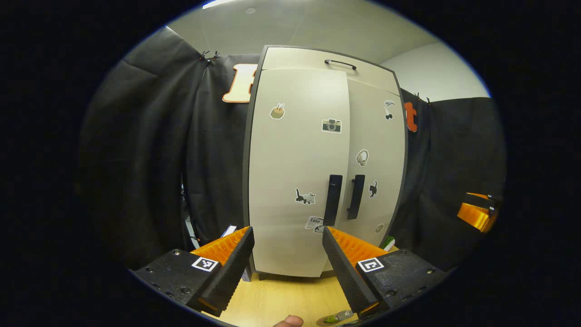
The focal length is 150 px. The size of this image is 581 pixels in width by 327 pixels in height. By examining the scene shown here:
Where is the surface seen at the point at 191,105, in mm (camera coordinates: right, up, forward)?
(-507, 355, 560)

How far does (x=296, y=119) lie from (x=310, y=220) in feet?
0.985

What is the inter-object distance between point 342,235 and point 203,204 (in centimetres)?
76.4

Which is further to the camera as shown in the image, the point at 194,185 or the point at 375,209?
the point at 194,185

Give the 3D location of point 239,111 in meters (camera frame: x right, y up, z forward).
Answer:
(-0.253, 0.309, 0.656)

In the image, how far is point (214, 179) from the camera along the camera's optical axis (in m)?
0.693

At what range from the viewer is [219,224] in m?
0.730

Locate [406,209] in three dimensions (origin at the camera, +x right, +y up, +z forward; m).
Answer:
(0.868, -0.372, 0.783)

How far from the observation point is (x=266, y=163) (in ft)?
1.156

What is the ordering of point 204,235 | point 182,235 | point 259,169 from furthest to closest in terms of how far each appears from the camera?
point 204,235 > point 182,235 > point 259,169

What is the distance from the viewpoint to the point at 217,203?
0.712 metres

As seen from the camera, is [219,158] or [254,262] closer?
[254,262]

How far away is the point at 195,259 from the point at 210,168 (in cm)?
71.2

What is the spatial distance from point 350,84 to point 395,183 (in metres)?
0.389

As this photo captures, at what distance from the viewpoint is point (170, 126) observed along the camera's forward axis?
1.485 ft

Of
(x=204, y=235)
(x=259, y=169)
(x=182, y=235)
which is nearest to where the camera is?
(x=259, y=169)

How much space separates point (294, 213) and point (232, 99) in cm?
65.8

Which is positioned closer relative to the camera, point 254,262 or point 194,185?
point 254,262

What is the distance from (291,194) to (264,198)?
70 mm

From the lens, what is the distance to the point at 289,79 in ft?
1.089

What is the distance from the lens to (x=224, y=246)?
3.80 inches

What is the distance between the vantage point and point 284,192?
0.360 meters

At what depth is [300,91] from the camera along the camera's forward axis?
333mm
